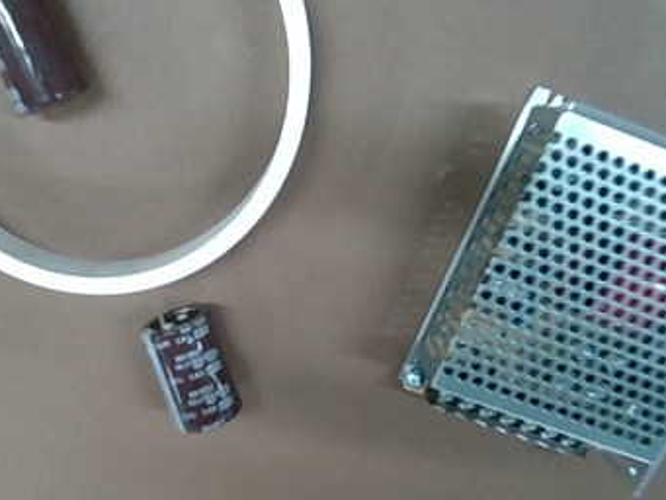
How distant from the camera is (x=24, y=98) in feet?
0.882

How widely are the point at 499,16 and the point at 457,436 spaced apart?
0.571 ft

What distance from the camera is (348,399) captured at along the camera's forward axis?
33.2 cm

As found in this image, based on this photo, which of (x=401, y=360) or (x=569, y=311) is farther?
(x=401, y=360)

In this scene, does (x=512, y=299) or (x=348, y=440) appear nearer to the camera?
(x=512, y=299)

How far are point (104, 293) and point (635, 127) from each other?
22.1cm

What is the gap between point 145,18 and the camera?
0.289 m

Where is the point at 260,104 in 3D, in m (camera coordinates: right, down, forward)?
(-0.029, -0.056, 0.299)

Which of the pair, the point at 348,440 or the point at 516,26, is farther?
the point at 348,440

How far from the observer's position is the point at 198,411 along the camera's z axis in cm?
30.5

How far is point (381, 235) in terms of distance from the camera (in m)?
0.315

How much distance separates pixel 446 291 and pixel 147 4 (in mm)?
160

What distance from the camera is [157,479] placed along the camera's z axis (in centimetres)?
33.6

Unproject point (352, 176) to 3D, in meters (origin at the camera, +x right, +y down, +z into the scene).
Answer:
(0.007, -0.028, 0.308)

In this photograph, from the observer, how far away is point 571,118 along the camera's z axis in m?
0.270

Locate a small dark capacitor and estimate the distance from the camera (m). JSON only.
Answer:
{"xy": [196, 372], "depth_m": 0.302}

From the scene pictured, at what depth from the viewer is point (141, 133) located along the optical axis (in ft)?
0.980
